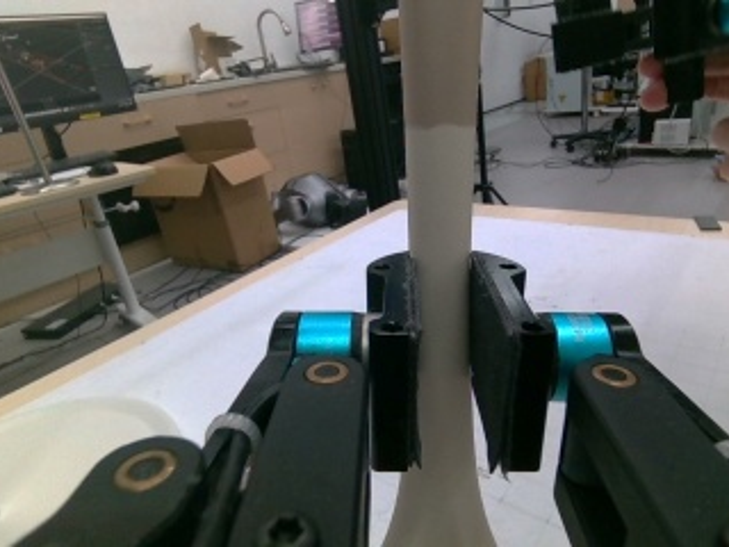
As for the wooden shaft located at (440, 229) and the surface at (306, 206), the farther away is the surface at (306, 206).
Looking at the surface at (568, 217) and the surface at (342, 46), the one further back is the surface at (342, 46).
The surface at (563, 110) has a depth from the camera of 15 feet.
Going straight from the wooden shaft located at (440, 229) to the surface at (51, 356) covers 7 feet.
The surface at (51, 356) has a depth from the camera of 6 feet.
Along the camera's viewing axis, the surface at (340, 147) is 12 feet out.
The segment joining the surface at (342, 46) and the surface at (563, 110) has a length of 13 feet.
